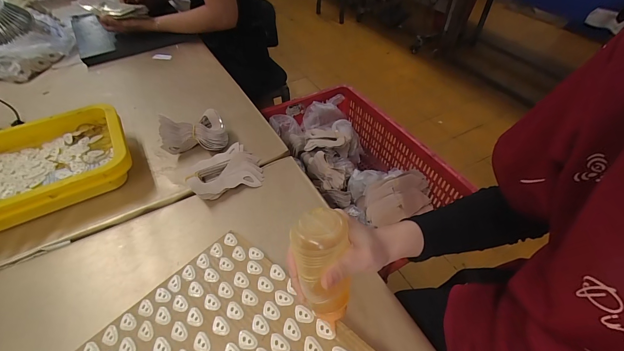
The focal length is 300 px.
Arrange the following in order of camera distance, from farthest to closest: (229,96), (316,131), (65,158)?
1. (316,131)
2. (229,96)
3. (65,158)

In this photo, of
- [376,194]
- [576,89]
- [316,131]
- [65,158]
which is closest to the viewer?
[576,89]

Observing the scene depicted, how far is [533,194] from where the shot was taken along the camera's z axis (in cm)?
32.7

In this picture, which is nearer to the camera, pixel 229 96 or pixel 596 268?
pixel 596 268

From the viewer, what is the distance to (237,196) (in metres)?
0.502

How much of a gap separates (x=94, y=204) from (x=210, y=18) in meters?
0.642

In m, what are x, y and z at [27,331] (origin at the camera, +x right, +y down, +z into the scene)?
(-0.350, 0.192, 0.368)

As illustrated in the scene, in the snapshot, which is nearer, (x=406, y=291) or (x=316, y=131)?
(x=406, y=291)

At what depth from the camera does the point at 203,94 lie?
695 millimetres

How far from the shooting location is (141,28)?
0.837 meters

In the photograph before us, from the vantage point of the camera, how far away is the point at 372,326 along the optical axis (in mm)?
371

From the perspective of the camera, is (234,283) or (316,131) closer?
(234,283)

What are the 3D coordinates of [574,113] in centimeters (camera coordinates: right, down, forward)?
(21.0, -5.0, 23.9)

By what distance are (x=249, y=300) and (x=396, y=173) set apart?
652mm

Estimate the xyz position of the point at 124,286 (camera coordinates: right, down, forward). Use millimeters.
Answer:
(-253, 149, 403)

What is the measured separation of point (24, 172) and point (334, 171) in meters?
0.638

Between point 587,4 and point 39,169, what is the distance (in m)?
1.989

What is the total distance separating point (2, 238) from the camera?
43.9cm

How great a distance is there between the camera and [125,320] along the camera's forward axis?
0.365 meters

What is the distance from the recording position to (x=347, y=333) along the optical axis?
0.325 metres

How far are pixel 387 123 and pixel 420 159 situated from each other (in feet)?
0.493

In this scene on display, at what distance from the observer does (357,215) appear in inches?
30.20

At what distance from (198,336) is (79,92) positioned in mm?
686
